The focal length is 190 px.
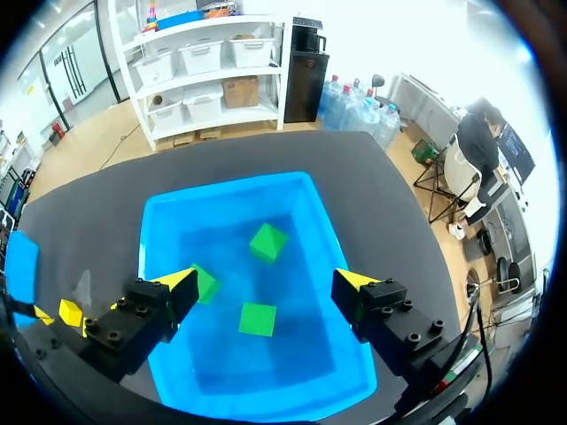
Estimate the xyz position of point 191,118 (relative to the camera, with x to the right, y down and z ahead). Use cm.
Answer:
(-62.2, -68.5, 123.8)

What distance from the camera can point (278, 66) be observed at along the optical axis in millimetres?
1069

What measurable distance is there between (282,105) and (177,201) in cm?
142.3

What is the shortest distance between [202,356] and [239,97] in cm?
158.9

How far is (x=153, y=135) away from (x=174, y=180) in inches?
53.91

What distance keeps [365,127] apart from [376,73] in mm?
937

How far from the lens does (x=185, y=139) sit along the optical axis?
1.35 metres

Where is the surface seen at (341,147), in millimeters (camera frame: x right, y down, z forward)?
(131, -112, 325)

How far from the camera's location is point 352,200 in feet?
0.85

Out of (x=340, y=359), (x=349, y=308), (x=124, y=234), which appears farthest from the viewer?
(x=124, y=234)

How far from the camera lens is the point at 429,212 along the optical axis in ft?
3.65

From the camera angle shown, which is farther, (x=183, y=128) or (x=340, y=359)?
(x=183, y=128)

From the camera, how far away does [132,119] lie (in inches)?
64.41

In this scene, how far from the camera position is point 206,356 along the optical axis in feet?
0.47

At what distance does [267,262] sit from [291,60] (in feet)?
4.69

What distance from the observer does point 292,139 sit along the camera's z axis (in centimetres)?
32.8

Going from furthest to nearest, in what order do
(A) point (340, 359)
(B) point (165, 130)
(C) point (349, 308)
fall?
1. (B) point (165, 130)
2. (A) point (340, 359)
3. (C) point (349, 308)

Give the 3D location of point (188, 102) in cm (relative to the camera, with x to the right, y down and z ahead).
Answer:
(-60.9, -75.8, 110.6)

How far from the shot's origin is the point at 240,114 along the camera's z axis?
1.37 metres

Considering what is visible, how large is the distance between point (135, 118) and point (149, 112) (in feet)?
3.47

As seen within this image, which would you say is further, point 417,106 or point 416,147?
point 417,106

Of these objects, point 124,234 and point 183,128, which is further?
point 183,128

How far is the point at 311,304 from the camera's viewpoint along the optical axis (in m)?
0.18
